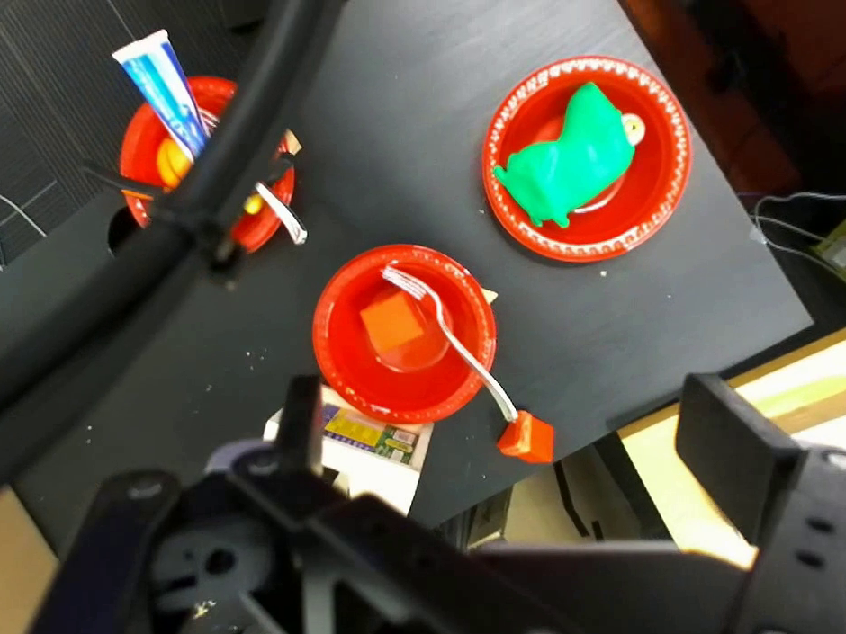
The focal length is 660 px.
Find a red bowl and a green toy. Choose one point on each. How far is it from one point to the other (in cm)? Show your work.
Red bowl: at (603, 232), depth ≈ 61.6 cm
Green toy: at (567, 169), depth ≈ 58.0 cm
Difference across the image ≈ 6.7 cm
Depth difference = 61.6 − 58.0 = 3.6 cm
Straight-line distance = √(difference across the image² + depth difference²) = √(6.7² + 3.6²) = 7.6 cm
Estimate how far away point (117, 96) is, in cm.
141.4
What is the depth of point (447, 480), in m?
0.702
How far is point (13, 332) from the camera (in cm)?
74.8
